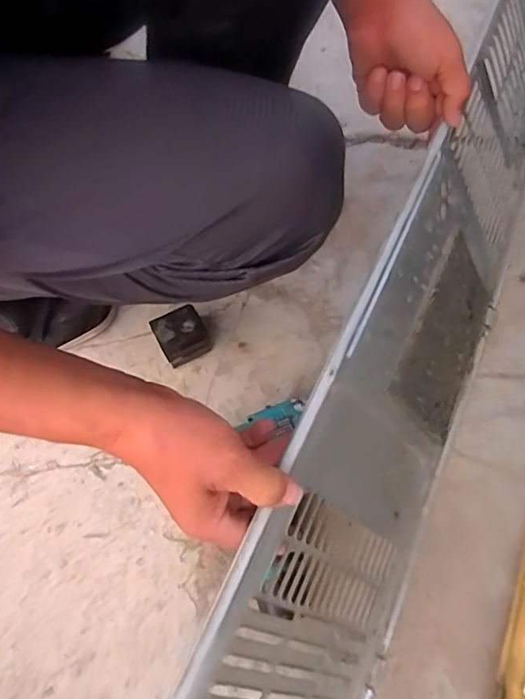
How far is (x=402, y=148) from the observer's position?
71.0 cm

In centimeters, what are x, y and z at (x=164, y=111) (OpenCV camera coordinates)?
(-6.4, -15.8, 34.1)

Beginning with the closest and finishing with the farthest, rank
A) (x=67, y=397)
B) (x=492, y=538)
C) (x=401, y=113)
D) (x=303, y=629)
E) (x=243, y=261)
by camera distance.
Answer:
1. (x=67, y=397)
2. (x=243, y=261)
3. (x=303, y=629)
4. (x=401, y=113)
5. (x=492, y=538)

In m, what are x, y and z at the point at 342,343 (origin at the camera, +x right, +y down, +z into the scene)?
(0.063, -0.005, 0.400)

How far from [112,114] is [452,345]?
1.265 feet

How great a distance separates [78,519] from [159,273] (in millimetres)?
328

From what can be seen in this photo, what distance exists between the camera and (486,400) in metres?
0.578

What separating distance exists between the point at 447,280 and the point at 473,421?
17.2 cm

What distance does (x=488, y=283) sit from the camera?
0.584 meters

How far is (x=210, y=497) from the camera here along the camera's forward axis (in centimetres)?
33.5

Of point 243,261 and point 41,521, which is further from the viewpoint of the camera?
point 41,521

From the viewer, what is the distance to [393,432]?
466 millimetres

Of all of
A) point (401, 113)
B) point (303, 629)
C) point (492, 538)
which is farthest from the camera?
point (492, 538)

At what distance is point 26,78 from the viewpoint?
0.335 metres

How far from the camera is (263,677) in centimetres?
38.4

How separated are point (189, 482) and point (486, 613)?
1.200ft

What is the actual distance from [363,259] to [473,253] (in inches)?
5.70

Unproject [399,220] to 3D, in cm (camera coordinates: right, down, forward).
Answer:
(11.8, -11.1, 43.7)

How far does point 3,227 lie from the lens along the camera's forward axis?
14.12 inches

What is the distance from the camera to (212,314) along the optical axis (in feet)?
2.089

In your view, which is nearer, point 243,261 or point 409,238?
point 243,261

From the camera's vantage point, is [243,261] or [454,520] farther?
[454,520]

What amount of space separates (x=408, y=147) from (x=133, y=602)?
2.160 feet
